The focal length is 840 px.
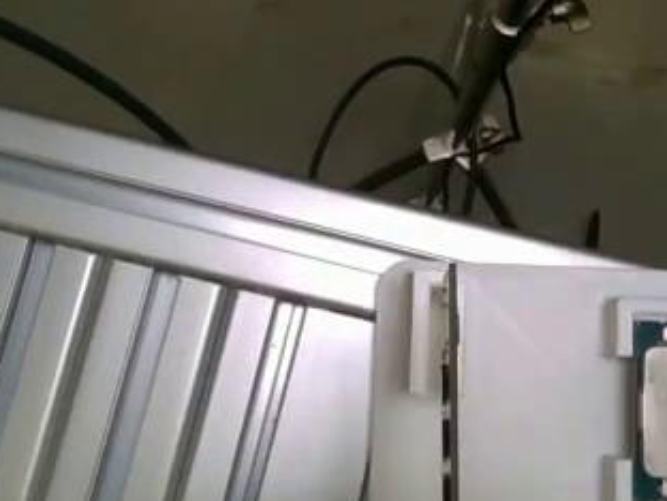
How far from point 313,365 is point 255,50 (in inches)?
38.56

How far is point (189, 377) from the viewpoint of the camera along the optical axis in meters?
0.26

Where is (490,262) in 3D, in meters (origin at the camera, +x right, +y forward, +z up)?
(0.049, 0.259, -0.004)

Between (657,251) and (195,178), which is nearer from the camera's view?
(195,178)

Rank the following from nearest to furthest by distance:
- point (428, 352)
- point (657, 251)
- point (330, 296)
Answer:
point (428, 352) < point (330, 296) < point (657, 251)

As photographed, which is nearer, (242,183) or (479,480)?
(479,480)

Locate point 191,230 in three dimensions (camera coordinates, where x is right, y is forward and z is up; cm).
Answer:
(-4.4, 26.8, 0.6)

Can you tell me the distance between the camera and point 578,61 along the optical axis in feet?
3.86

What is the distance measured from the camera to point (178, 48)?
1.19 meters

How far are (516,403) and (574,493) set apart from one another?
32mm

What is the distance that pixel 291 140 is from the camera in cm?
116.1

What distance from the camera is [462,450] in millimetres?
249

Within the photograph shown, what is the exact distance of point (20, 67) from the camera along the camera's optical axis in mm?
1184

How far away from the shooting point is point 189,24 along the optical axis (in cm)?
119.3

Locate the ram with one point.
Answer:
[452,388]

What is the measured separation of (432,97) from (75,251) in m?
0.95

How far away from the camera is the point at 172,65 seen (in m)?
1.18
